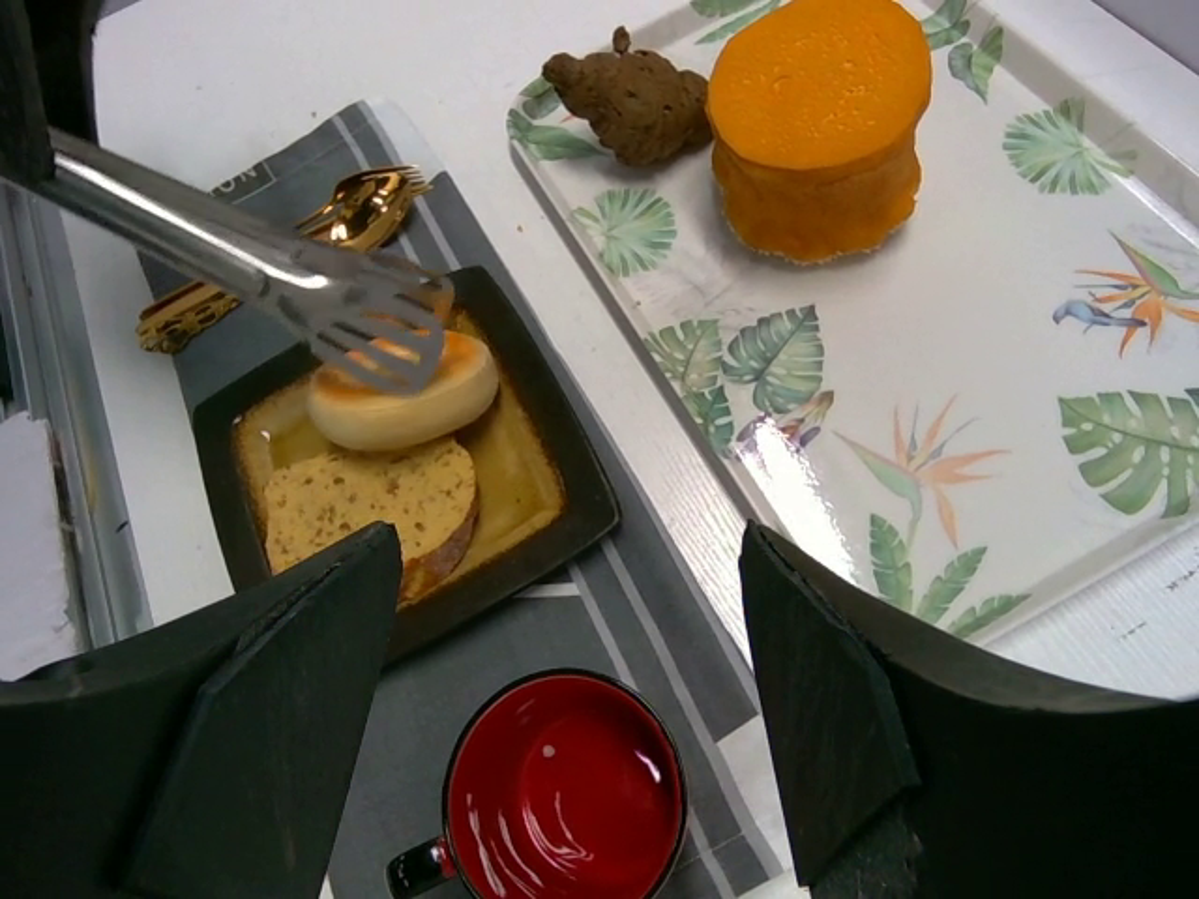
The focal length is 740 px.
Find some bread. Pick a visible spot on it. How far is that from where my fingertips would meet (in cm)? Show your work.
Where the fingertips would meet: pixel (568, 542), depth ≈ 14.9 cm
Bread: pixel (371, 502), depth ≈ 37.4 cm
Ahead = object depth - fingertip depth = 37.4 - 14.9 = 22.5 cm
Right of the fingertips ≈ -11.0 cm
Down from the fingertips ≈ 0.5 cm
Straight-line distance = sqrt(ahead^2 + right^2 + down^2) = sqrt(22.5^2 + (-11.0)^2 + 0.5^2) = 25.0 cm
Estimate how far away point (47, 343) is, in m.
0.504
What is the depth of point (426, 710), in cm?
35.9
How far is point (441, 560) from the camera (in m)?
0.363
